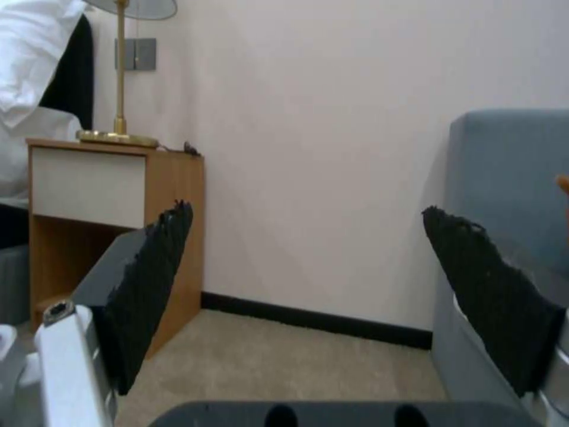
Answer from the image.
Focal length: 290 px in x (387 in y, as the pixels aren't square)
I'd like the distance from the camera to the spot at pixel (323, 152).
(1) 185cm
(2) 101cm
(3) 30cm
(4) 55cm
(2)
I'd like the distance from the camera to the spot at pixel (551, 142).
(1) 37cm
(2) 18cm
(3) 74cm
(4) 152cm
(3)
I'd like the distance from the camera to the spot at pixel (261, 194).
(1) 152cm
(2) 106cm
(2)
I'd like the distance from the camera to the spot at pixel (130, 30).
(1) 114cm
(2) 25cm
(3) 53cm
(1)
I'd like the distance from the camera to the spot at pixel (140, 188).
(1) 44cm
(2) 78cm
(2)
